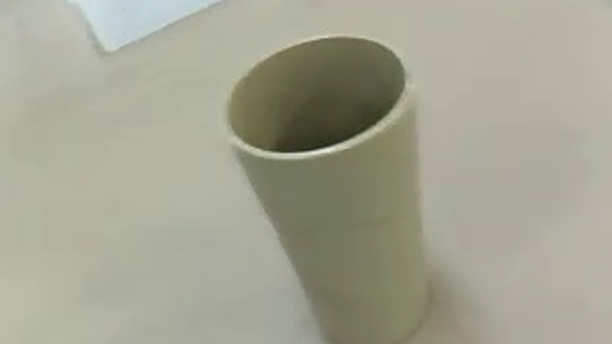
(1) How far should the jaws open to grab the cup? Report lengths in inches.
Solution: 2.7 in.
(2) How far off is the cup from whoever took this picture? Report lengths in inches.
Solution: 12.3 in.
